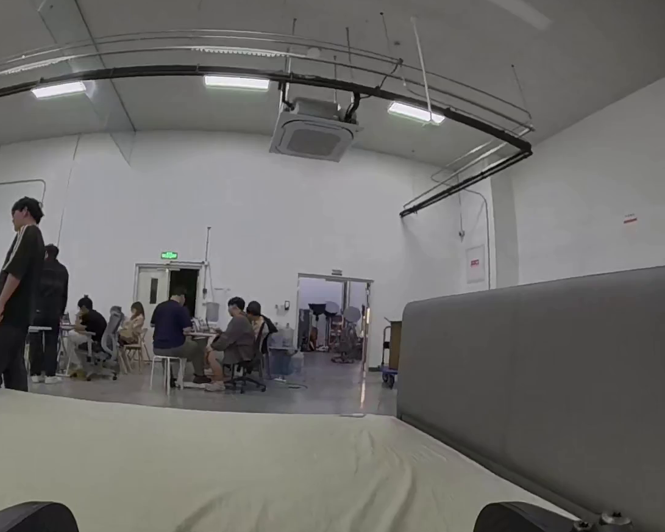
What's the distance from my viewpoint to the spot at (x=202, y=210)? about 7.11 metres
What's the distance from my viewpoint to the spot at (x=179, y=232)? about 6.88 metres
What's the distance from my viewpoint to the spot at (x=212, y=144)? about 7.43 metres
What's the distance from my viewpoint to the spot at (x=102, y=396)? about 2.99 metres
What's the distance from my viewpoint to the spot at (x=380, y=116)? about 7.02 metres
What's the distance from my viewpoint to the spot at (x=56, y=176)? about 6.25 metres
